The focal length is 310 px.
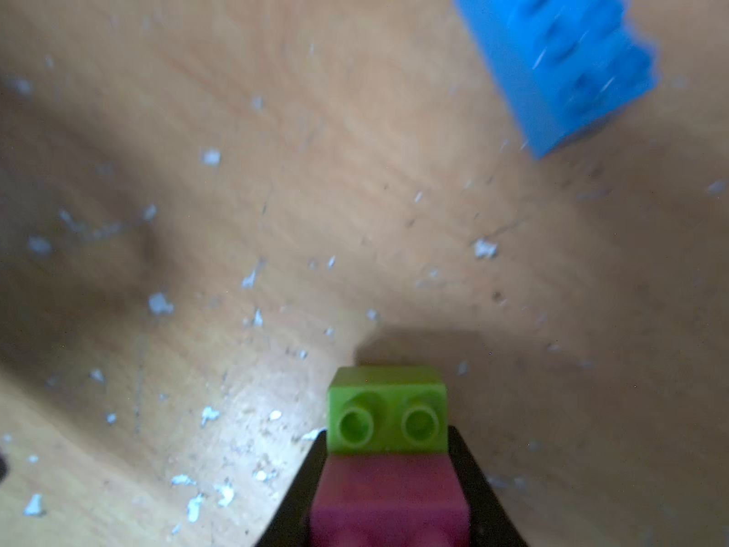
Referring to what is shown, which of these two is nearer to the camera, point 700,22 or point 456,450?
point 456,450

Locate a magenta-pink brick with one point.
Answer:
(389, 497)

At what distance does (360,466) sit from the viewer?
0.232 ft

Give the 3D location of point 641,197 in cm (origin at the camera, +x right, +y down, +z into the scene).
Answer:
(9.7, -2.5, 10.2)

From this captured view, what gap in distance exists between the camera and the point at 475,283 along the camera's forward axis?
4.14 inches

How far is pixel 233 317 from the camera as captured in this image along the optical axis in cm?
11.0

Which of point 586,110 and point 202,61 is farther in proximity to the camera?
point 202,61

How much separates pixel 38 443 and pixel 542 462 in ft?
0.574

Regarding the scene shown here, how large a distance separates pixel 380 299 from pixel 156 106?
0.346ft

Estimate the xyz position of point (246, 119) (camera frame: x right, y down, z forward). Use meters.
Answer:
(-0.043, -0.052, 0.113)

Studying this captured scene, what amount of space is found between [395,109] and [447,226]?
4.4 cm

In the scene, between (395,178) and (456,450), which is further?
(395,178)

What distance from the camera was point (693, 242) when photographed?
10.1cm

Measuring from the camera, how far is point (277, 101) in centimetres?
11.2

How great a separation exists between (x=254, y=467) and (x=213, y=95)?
124 mm

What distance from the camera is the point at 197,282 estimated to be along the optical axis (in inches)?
4.39

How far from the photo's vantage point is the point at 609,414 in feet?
0.330

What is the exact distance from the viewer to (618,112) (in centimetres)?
10.4

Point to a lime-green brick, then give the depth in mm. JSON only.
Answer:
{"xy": [387, 412], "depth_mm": 76}
